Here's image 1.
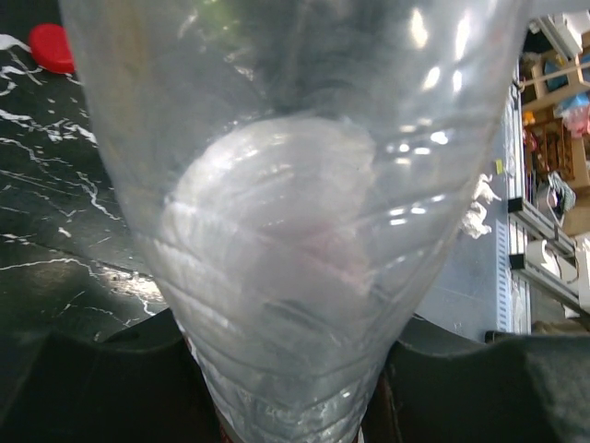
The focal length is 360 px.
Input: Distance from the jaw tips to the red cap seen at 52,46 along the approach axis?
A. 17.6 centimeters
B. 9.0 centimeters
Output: A. 17.6 centimeters
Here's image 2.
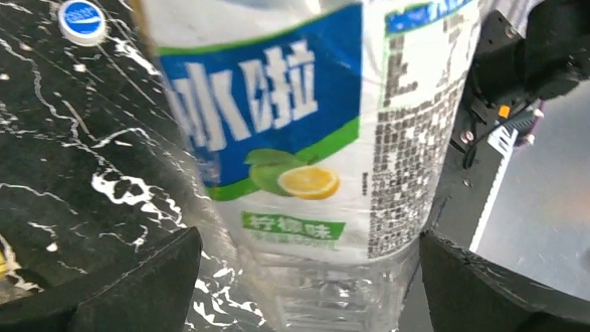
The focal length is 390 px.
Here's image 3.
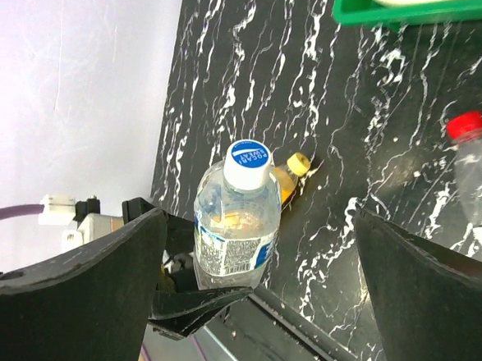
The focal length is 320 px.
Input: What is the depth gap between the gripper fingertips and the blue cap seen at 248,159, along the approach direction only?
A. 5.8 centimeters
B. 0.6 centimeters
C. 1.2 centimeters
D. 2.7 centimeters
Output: A. 5.8 centimeters
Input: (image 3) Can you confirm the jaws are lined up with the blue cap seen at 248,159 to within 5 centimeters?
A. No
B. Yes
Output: B. Yes
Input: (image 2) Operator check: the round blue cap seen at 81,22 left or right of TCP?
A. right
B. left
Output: B. left
